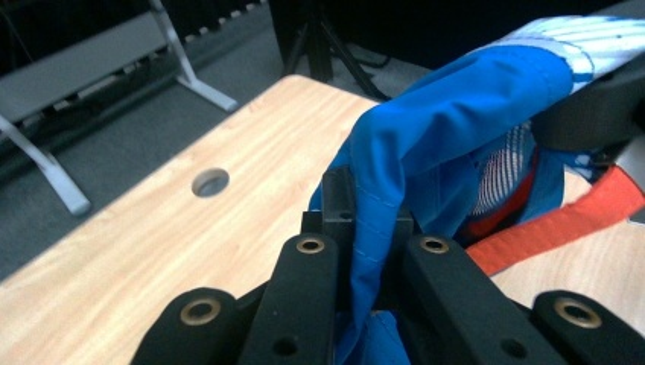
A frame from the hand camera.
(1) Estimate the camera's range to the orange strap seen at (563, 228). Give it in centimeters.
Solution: 8.6 cm.
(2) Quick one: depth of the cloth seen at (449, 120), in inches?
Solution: 2.9 in.
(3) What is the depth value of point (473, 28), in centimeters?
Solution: 125.2 cm.
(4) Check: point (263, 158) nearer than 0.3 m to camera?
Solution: No.
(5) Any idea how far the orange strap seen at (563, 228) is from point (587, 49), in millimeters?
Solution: 45 mm.
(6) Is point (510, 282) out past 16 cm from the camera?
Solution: Yes.
